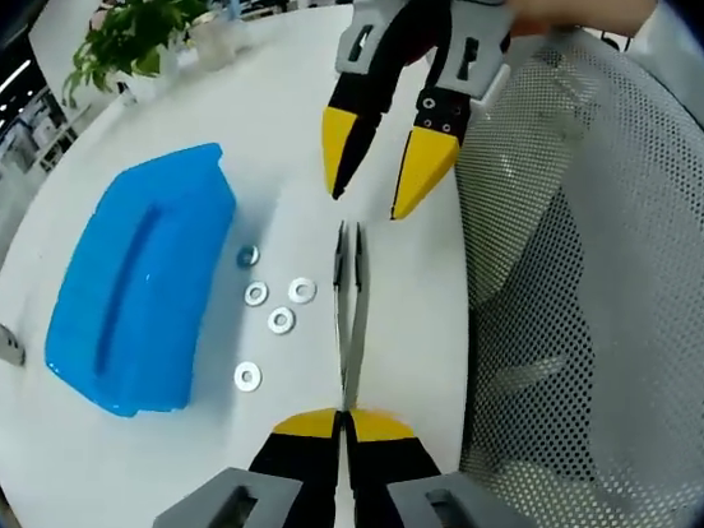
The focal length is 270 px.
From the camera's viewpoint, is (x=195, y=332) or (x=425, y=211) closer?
(x=195, y=332)

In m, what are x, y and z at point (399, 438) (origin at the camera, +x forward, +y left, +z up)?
(0.074, -0.016, -0.056)

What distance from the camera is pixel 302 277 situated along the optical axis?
0.514 ft

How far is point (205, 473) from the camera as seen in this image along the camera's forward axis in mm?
100

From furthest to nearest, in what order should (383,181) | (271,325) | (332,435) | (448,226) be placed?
(383,181)
(448,226)
(271,325)
(332,435)

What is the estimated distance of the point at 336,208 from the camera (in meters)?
0.181

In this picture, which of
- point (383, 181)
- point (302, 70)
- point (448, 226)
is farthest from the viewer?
point (302, 70)

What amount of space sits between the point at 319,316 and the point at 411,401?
66 mm

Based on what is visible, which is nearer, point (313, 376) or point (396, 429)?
point (396, 429)

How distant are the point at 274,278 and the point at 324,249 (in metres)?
0.035

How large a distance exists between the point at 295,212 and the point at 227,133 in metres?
0.163

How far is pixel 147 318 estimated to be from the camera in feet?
0.310

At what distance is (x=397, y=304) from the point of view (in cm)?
14.5

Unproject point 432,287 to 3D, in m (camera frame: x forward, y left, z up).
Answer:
(0.148, -0.046, -0.013)

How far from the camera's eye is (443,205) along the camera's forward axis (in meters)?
0.177

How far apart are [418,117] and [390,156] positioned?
0.101m

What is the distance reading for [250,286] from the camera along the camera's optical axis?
0.155 m

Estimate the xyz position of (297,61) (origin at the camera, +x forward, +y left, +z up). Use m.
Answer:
(0.357, 0.089, 0.346)

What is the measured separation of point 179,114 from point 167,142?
0.308ft

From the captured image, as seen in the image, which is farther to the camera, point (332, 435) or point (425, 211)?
point (425, 211)

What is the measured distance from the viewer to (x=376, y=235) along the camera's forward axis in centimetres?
16.8

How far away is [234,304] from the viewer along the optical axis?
151 millimetres

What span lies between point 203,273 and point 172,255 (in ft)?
0.107
